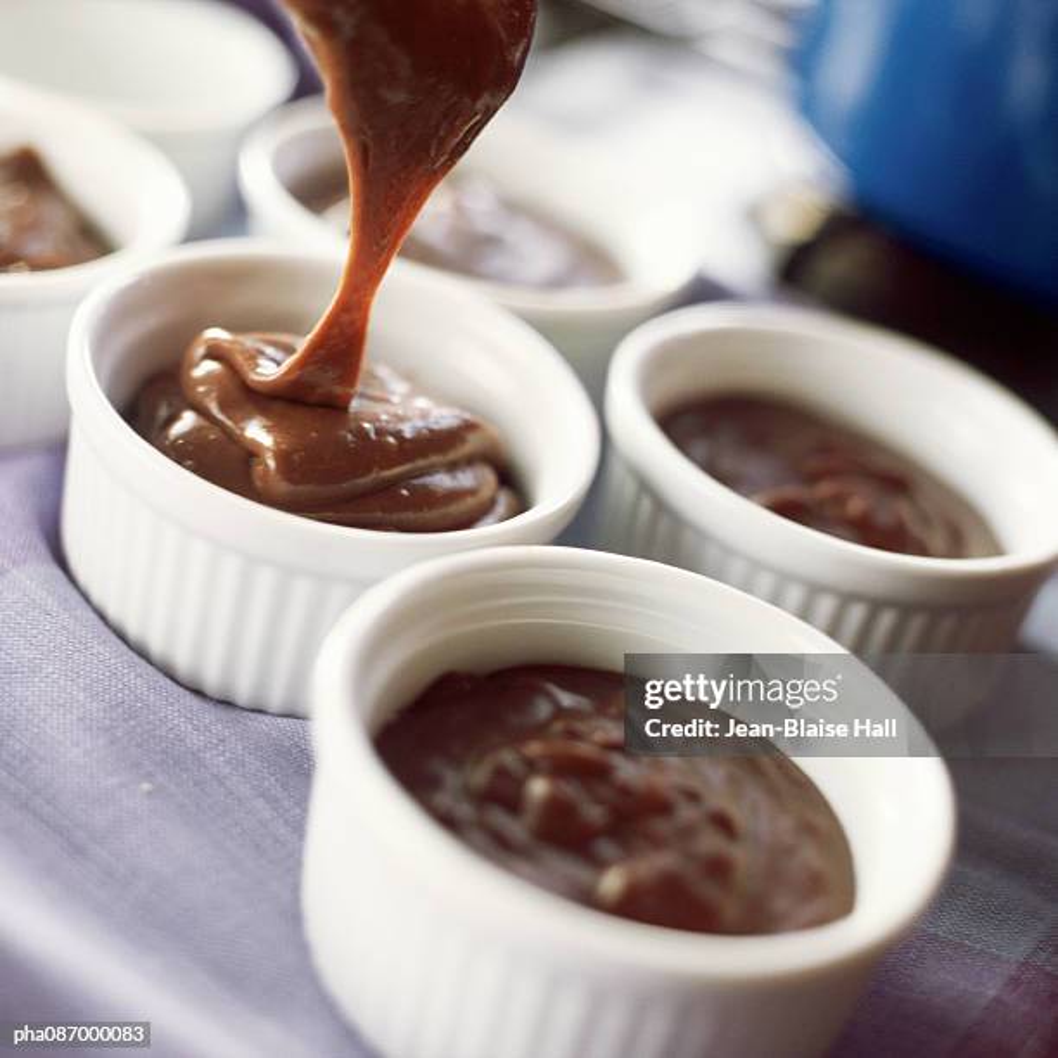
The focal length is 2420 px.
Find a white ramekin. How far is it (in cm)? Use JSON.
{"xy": [249, 552], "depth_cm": 36.2}
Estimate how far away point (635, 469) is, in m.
0.412
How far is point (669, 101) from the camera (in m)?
0.617
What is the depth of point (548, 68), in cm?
61.3
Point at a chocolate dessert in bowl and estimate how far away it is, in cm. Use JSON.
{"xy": [500, 227], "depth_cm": 48.2}
